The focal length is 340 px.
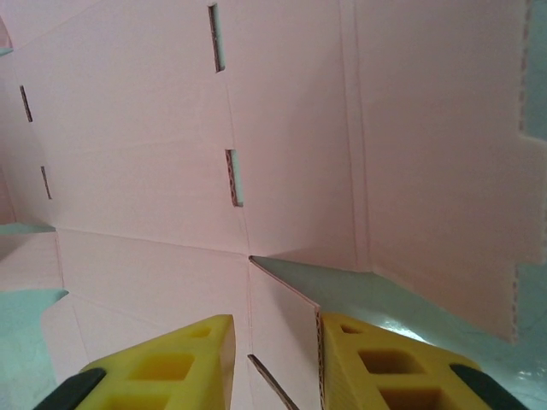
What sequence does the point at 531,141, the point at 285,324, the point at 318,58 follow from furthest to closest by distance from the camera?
the point at 285,324, the point at 318,58, the point at 531,141

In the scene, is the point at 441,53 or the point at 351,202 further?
the point at 351,202

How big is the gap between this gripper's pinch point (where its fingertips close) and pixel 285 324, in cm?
2.0

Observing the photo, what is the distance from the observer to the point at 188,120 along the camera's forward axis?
121 mm

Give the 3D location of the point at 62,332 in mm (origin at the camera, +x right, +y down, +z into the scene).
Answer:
(-142, 87, 229)

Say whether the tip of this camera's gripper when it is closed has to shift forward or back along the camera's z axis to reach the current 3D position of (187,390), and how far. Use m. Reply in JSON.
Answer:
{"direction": "back", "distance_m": 0.036}

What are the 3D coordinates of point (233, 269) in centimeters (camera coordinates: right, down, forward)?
(-1.3, 2.4, 12.5)

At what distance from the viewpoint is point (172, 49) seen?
11.8cm

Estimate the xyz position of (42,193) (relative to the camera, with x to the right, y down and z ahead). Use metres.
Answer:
(-0.139, -0.008, 0.204)

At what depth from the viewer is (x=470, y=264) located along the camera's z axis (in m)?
0.074

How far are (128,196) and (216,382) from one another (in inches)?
4.29

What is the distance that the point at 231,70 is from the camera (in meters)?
0.105

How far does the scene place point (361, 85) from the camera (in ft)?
0.268

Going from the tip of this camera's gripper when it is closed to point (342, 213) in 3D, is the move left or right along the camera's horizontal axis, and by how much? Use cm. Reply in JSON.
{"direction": "right", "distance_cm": 1.9}

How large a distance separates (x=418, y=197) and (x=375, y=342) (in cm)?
3.4

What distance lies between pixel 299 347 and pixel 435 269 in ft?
0.171

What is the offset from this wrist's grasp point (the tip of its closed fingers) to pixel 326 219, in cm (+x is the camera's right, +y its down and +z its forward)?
(1.5, -3.1, 0.4)

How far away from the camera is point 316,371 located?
0.343 ft

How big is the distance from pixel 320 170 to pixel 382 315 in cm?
4.7

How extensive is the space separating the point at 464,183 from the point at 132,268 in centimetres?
14.9

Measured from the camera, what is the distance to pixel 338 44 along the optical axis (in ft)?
0.273

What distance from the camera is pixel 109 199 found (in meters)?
0.163

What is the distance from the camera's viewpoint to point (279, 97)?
3.83 inches

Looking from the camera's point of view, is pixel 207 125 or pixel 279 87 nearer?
pixel 279 87

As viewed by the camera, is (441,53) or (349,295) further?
(349,295)

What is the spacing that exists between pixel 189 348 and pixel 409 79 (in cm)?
7.6

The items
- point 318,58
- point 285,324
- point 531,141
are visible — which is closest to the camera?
point 531,141
